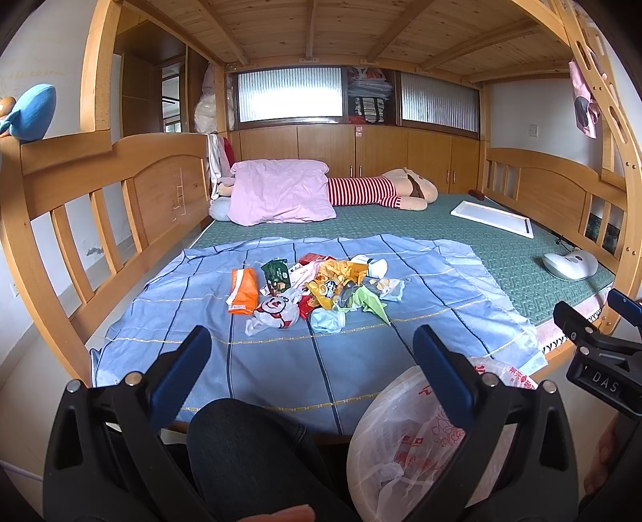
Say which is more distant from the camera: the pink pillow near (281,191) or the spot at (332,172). the spot at (332,172)
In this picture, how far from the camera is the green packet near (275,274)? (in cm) about 50.5 centimetres
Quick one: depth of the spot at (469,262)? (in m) about 0.685 metres
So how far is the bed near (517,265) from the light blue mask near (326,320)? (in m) about 0.742 metres
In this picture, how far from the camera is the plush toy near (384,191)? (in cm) about 128.2 centimetres
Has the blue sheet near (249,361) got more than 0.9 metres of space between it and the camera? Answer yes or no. no
